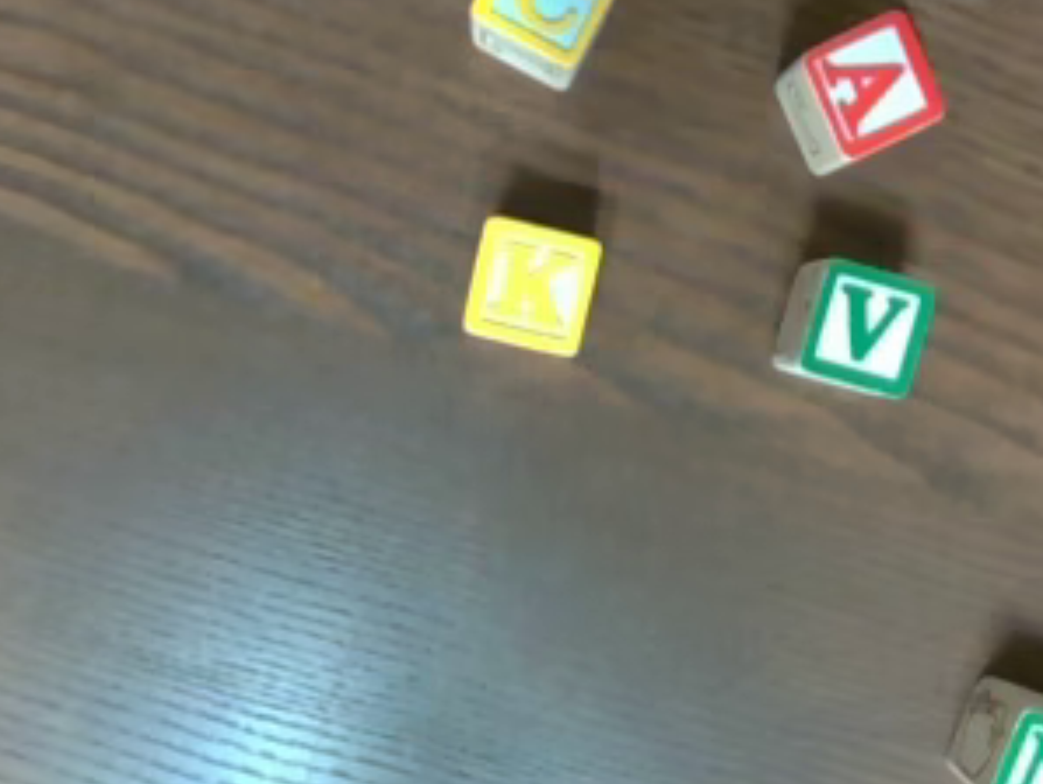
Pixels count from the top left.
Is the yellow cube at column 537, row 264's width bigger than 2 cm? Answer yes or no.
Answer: yes
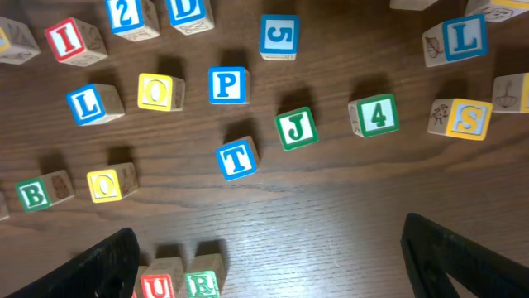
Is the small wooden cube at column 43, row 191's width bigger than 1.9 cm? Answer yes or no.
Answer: yes
